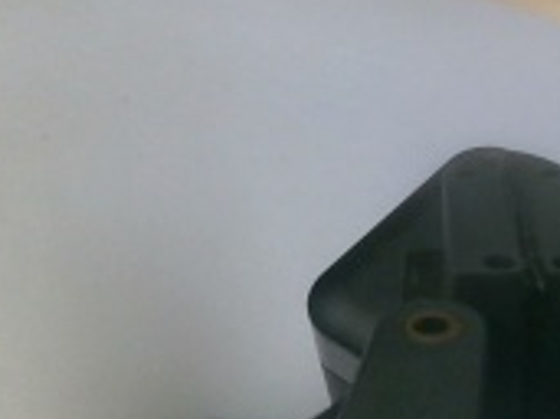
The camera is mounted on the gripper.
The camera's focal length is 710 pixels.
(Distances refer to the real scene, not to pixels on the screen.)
(1) Compute the norm of the vector from the spot at pixel column 358, row 181 to the spot at pixel column 338, row 171.
Solution: 0.9 centimetres
(2) Quick one: the spot at pixel column 329, row 57 nearer the lens than the spot at pixel column 338, row 171?
Options: Yes | No
Solution: No
(3) Give me the range from the camera to the spot at pixel column 106, row 148.
Options: 17.8 centimetres | 27.8 centimetres
Solution: 27.8 centimetres
(4) At what distance from the camera does the spot at pixel column 358, row 181 appear?
Options: 50.3 centimetres | 23.7 centimetres
Solution: 23.7 centimetres
